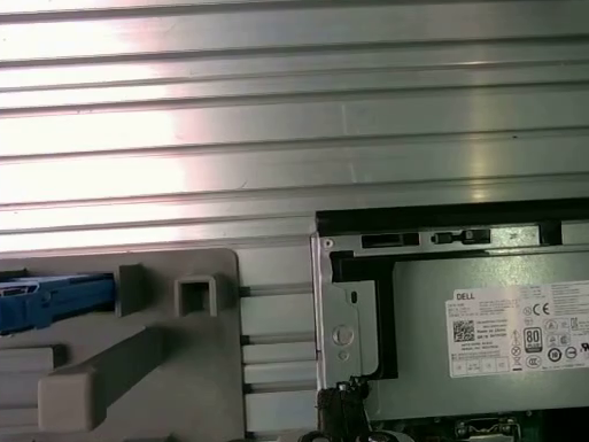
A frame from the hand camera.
Can you tell how far the spot at (x=526, y=242) is from the camera? No need to be exact.
It's about 21 cm away.
Find the depth of the spot at (x=253, y=269). No need to be exact.
It's 37 cm away.
In three-dimensional space, how far apart are the spot at (x=165, y=154) and the spot at (x=55, y=32)? No need to be exact.
That's roughly 14 cm.
The spot at (x=12, y=363) — depth? No need to be exact.
36 cm, roughly.
